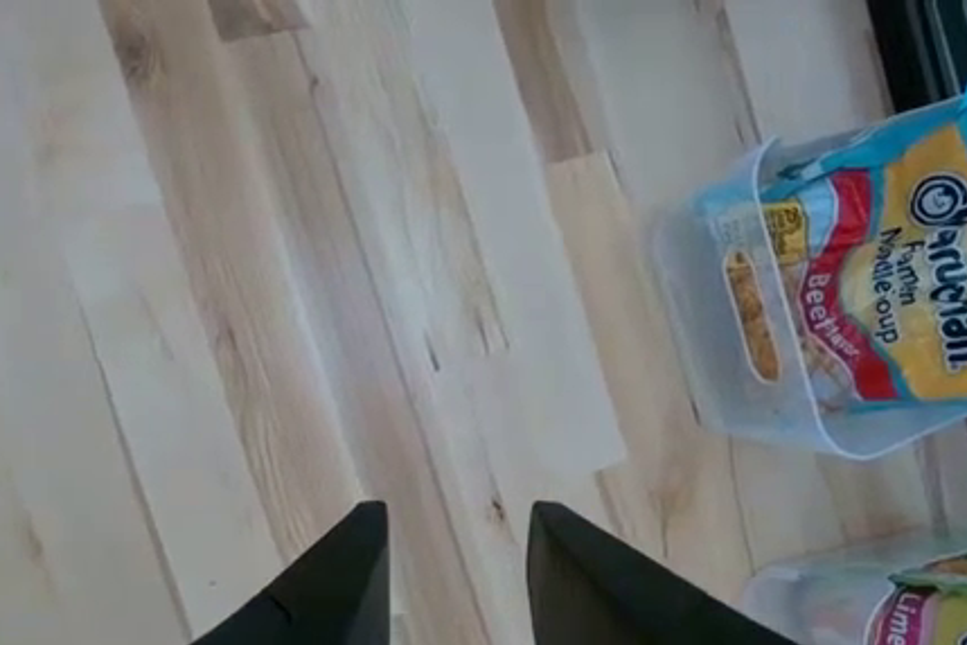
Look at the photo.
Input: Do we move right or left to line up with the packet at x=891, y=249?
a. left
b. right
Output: b. right
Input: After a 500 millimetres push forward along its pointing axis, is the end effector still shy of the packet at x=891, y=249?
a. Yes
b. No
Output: b. No
